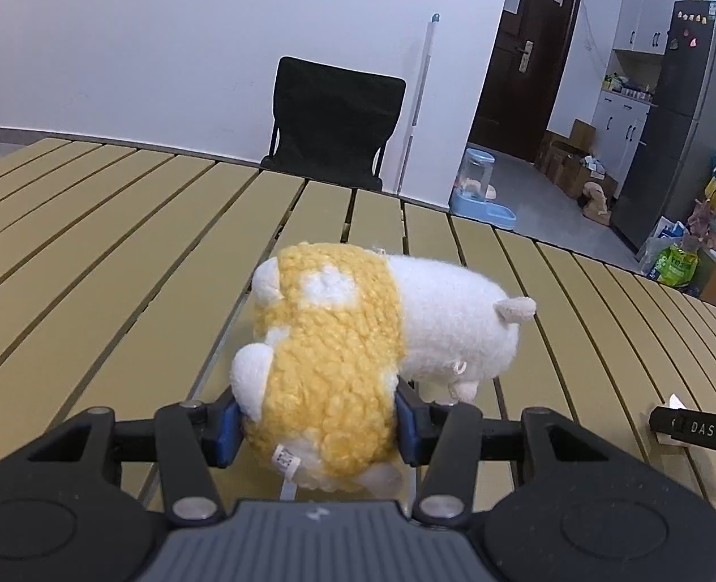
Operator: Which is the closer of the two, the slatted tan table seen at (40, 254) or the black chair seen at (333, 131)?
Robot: The slatted tan table.
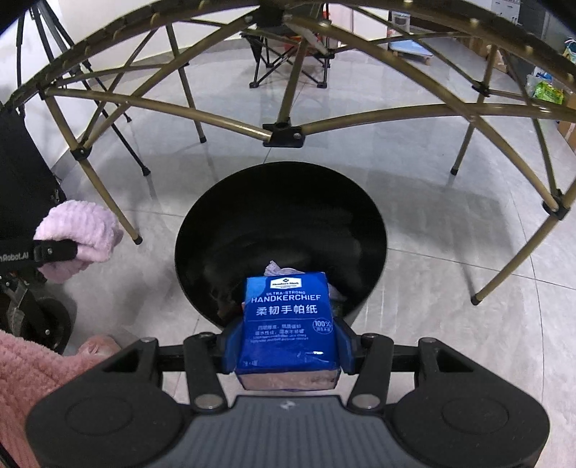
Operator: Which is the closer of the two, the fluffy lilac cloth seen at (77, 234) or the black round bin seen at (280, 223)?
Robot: The fluffy lilac cloth.
